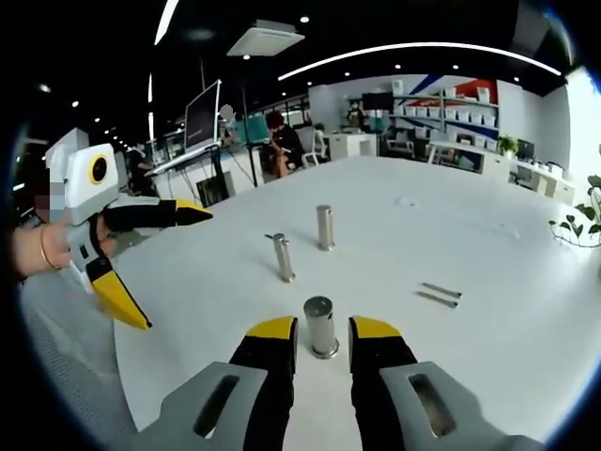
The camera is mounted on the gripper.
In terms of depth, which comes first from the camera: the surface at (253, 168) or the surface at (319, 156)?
the surface at (253, 168)
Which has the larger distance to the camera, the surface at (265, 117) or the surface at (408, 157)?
the surface at (408, 157)
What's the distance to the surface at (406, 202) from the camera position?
0.42 metres
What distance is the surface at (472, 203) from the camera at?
0.39 metres
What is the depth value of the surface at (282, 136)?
2.13 metres
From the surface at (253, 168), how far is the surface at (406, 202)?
1.71 metres
